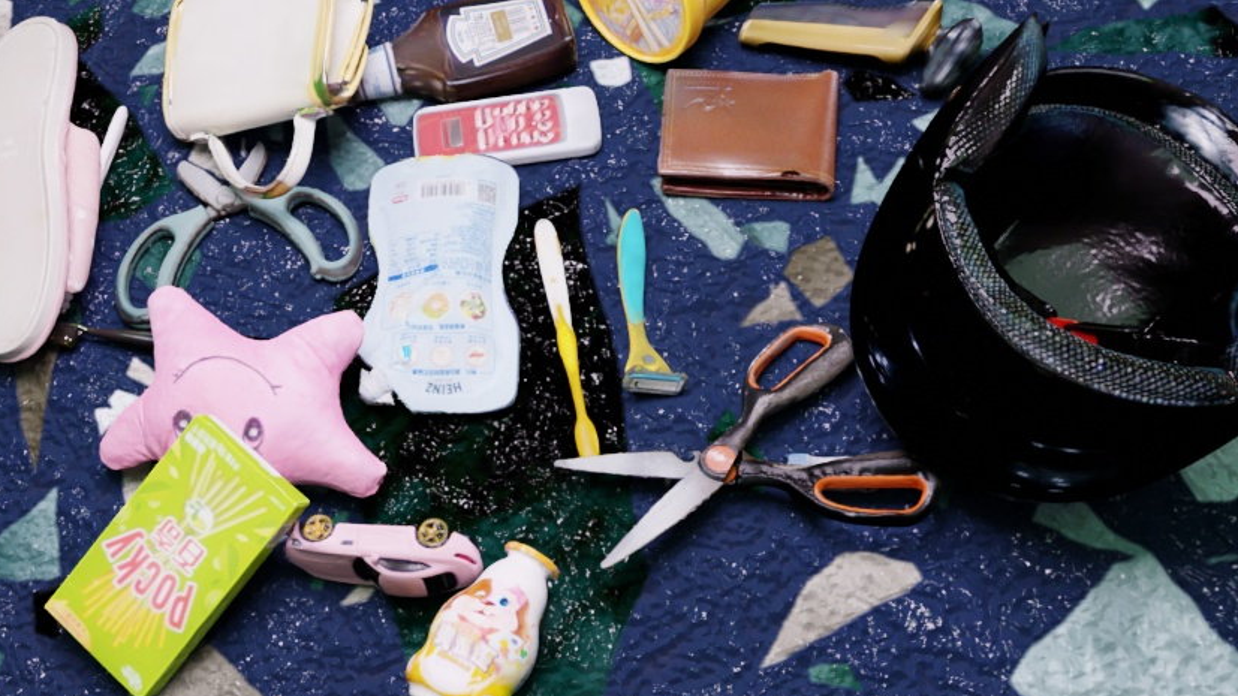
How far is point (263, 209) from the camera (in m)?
0.97
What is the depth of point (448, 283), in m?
0.92
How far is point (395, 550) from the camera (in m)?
0.82
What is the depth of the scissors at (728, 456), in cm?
83.4
